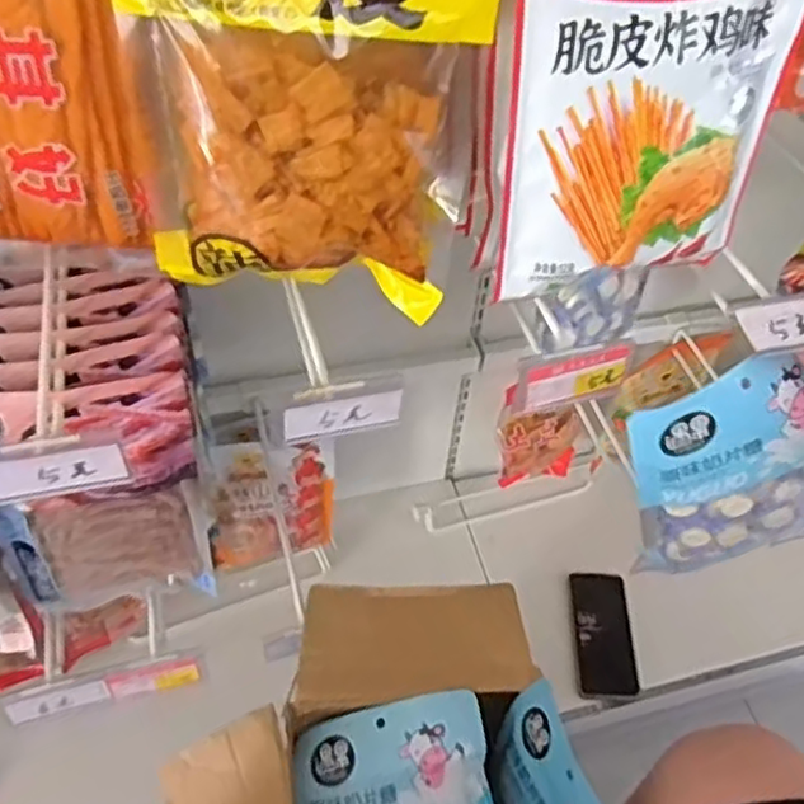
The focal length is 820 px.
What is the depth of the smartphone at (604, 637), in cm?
104.9
